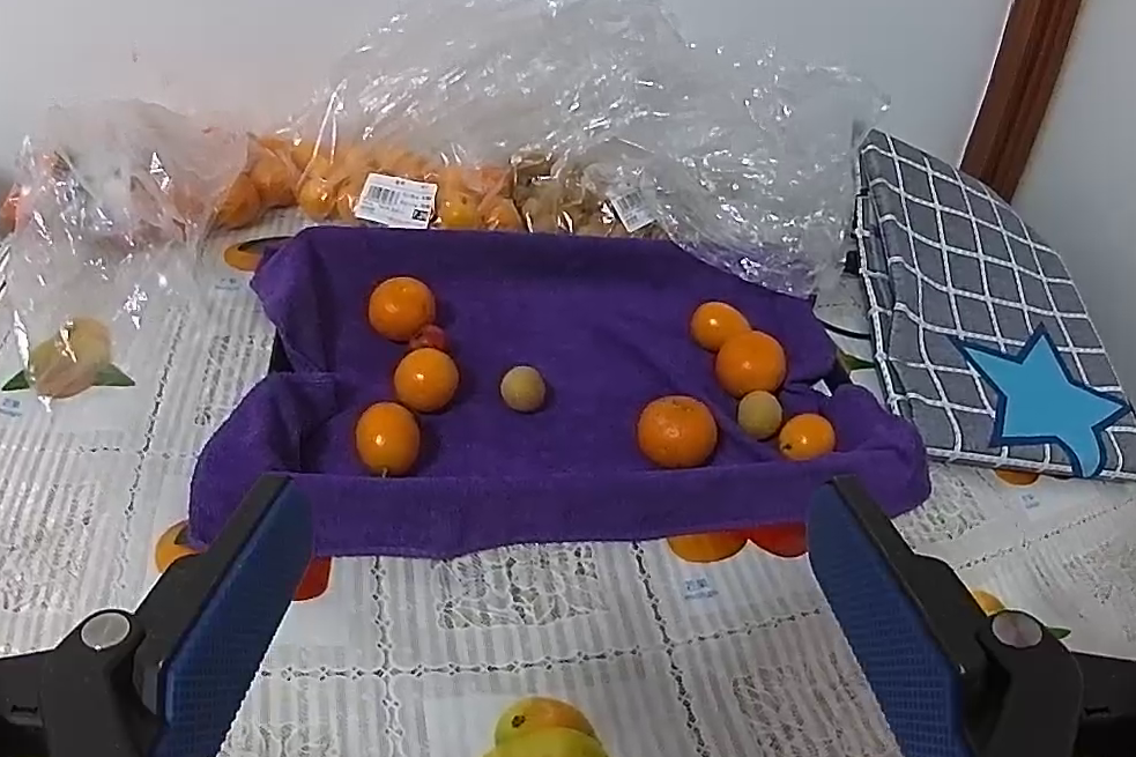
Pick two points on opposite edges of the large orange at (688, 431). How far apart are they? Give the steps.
True size ≈ 4.3 cm
Edges: (637, 431), (718, 431)
Size in the image = 718 − 637 = 81 px
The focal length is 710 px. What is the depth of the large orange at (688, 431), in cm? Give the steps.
Depth = focal length × true size ÷ size in the image = 710 × 4.3 ÷ 81 = 37.7 cm
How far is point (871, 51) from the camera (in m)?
0.65
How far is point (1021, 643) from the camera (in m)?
0.07
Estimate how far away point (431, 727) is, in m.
0.24
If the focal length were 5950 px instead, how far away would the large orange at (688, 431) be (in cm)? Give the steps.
Depth = focal length × true size ÷ size in the image = 5950 × 4.3 ÷ 81 = 315.9 cm
